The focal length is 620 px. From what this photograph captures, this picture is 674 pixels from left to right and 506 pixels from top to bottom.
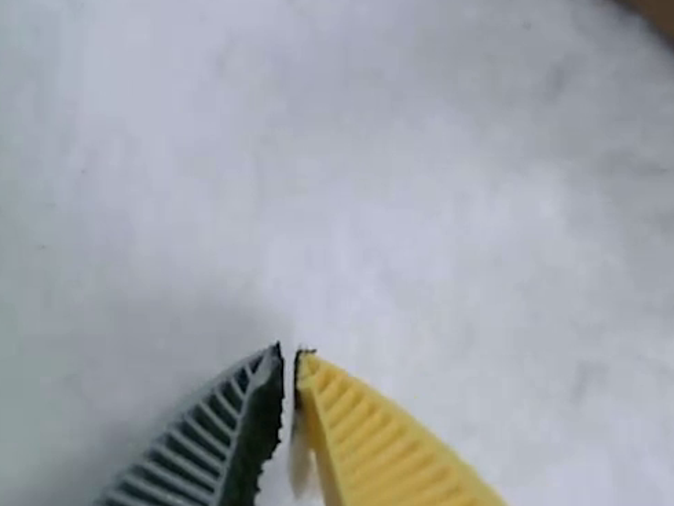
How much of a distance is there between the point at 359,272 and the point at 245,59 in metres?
0.059

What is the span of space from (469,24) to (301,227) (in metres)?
0.063

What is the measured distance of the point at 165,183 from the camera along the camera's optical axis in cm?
14.8

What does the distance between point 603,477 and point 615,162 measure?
71 mm

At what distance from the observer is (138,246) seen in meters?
0.146

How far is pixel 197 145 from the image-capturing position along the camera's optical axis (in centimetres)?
14.9

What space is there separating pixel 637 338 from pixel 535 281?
0.083ft

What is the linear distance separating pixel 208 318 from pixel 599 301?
0.292 feet

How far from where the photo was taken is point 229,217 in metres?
0.146

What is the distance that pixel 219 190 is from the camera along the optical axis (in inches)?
5.81

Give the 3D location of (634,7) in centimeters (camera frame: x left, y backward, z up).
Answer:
(-7.0, -14.9, 5.7)

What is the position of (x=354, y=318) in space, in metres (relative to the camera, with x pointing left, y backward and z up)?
(-0.004, -0.142, -0.015)

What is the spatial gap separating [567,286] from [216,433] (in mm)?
85

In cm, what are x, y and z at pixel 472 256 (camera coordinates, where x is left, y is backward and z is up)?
(-3.1, -14.4, -0.1)

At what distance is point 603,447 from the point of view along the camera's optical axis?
0.448 ft

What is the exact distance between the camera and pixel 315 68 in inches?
5.95

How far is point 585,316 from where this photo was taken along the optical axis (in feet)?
0.462

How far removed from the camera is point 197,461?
97 mm
